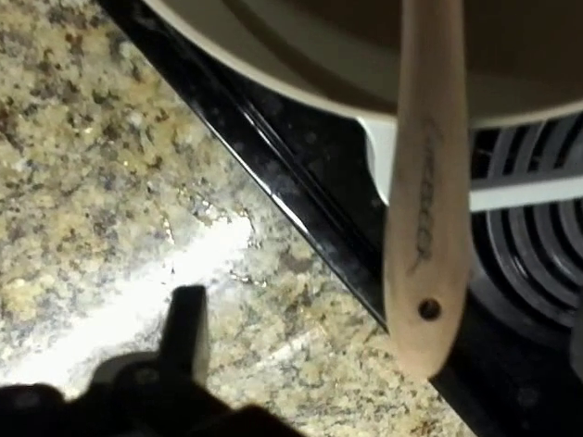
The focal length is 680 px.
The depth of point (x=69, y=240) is 40.2 centimeters.
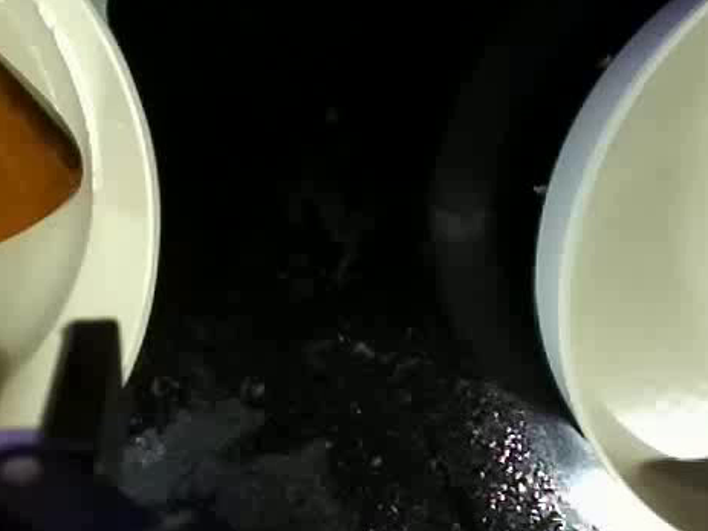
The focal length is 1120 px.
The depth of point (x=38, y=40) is 39.8 centimeters.
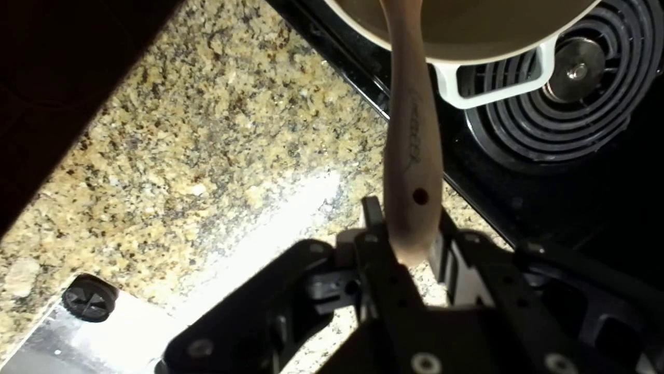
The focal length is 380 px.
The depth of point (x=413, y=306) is 8.8 centimeters.
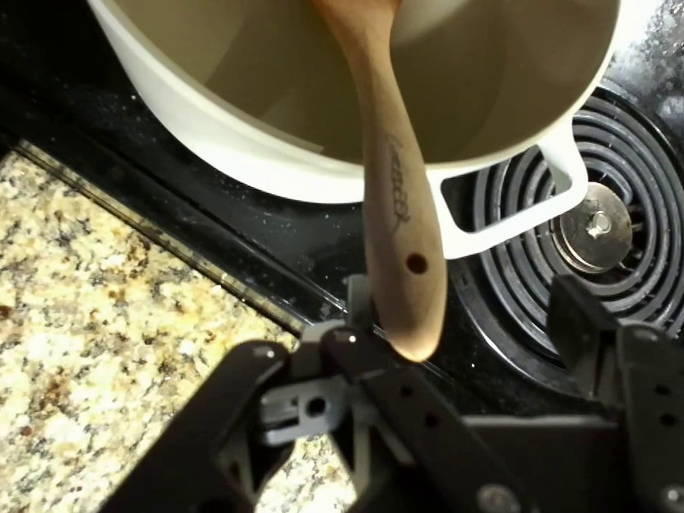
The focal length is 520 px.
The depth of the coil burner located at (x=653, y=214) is 36.4 centimeters.
